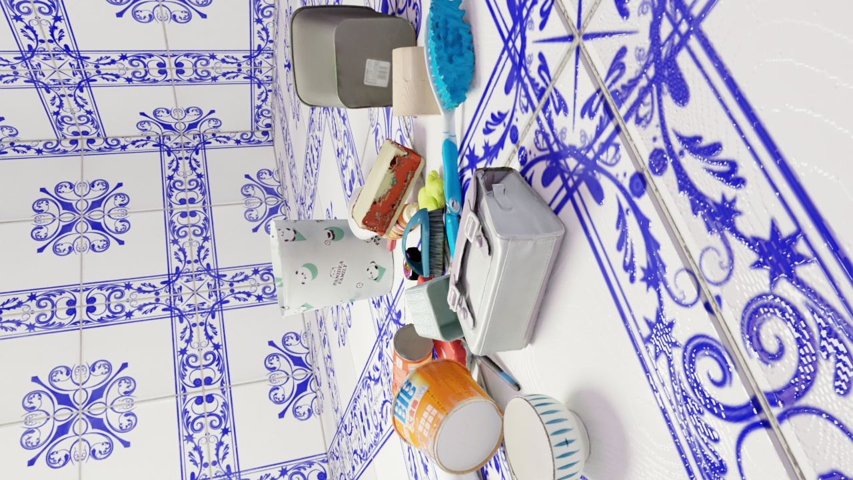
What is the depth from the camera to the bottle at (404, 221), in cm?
116.8
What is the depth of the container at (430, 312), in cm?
92.5
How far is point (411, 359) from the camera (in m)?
1.070
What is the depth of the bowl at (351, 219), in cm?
132.5
